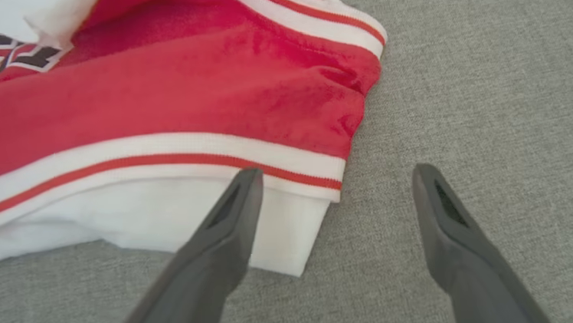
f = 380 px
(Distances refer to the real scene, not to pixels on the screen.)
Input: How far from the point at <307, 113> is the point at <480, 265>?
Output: 3.8 inches.
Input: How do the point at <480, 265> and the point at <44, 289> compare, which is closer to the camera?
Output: The point at <480, 265>.
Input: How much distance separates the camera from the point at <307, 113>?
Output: 6.0 inches.
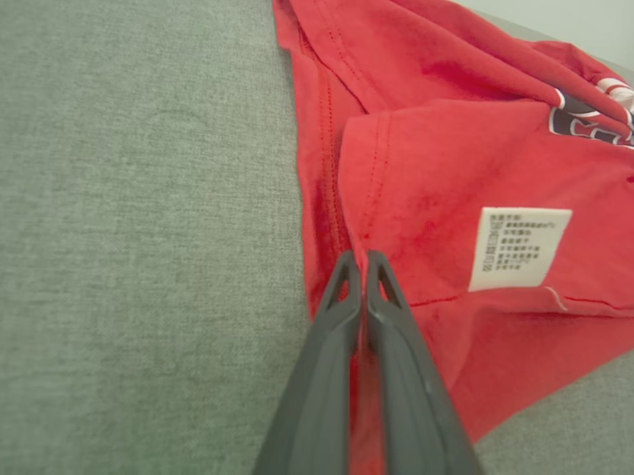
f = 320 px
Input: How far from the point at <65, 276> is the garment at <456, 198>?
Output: 5.9 inches.
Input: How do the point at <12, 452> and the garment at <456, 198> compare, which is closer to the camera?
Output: The point at <12, 452>.
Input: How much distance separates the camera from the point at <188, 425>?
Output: 3.7 inches.
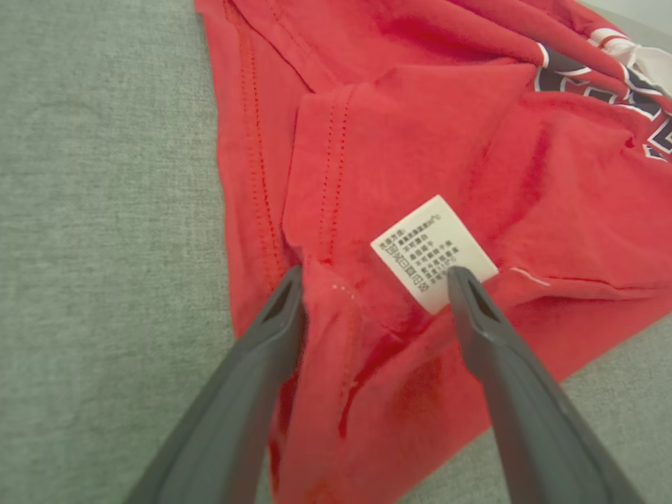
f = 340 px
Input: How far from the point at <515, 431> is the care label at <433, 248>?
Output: 2.3 inches.
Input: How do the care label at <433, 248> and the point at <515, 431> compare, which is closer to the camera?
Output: The point at <515, 431>.
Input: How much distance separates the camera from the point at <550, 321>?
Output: 5.1 inches.
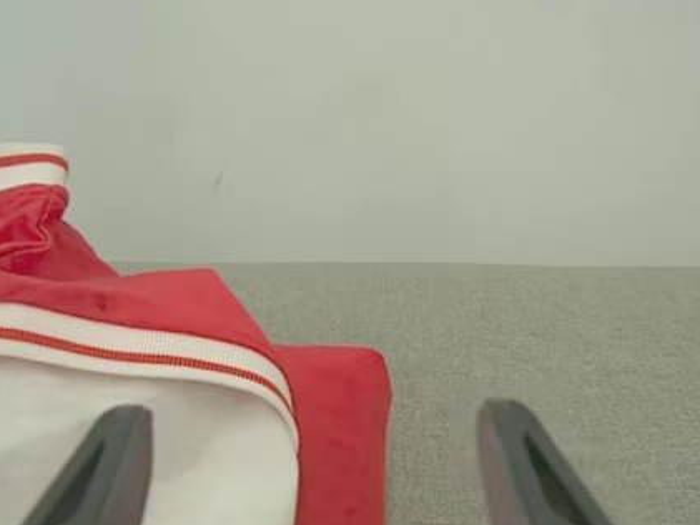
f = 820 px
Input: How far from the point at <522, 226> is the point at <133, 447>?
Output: 23.1 inches.
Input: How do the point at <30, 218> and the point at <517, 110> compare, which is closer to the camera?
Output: The point at <30, 218>.
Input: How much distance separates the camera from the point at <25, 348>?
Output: 7.5 inches.
